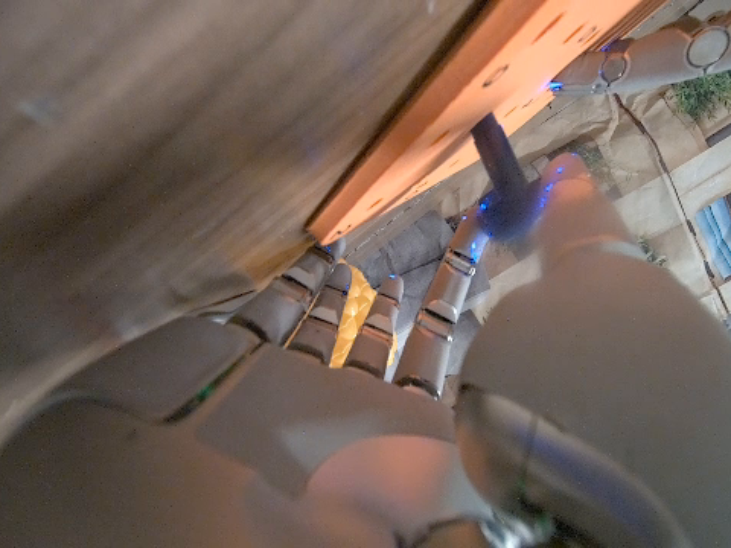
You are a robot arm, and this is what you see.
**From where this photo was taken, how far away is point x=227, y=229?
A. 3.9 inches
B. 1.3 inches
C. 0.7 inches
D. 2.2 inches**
A.

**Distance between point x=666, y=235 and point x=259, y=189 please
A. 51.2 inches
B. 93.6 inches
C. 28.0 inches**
C.

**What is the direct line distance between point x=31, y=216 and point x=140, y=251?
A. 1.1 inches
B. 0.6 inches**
A.

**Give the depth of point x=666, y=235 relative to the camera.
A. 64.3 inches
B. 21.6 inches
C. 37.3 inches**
B.

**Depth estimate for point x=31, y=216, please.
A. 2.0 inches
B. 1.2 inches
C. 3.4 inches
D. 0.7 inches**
A.

